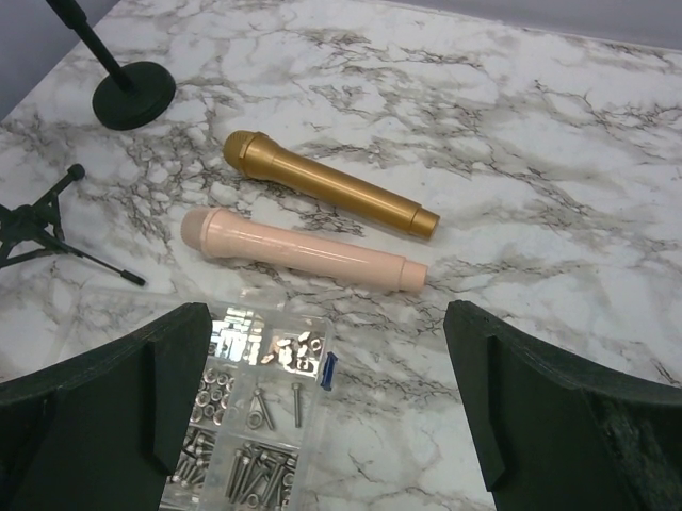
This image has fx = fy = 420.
Q: Is the gripper located left or right of the black stand near [25, 224] in the camera view?
A: Right.
Q: Moving the pink microphone horizontally to reach the black stand near [25, 224]: right or left?
A: Left.
